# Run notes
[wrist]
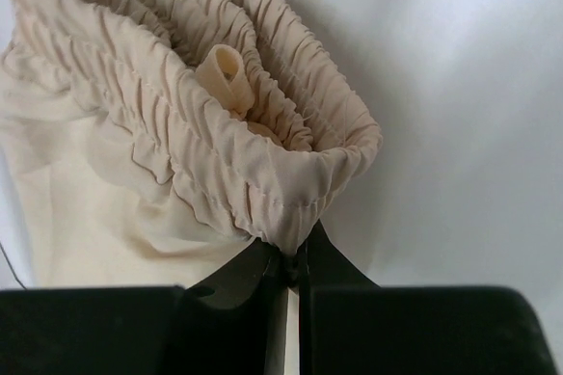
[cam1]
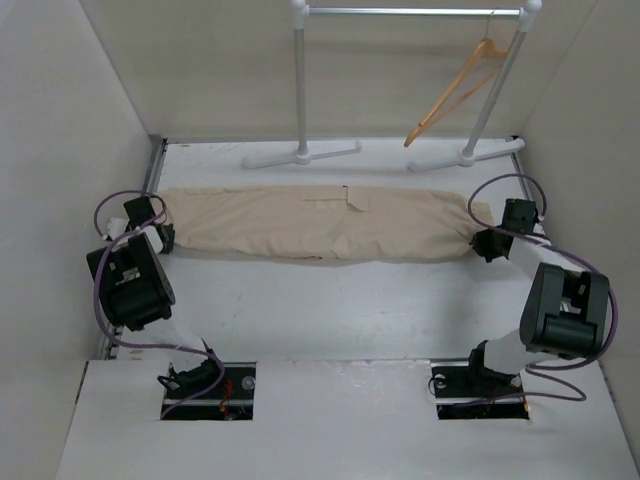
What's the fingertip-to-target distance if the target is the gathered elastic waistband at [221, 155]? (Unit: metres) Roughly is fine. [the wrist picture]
0.04

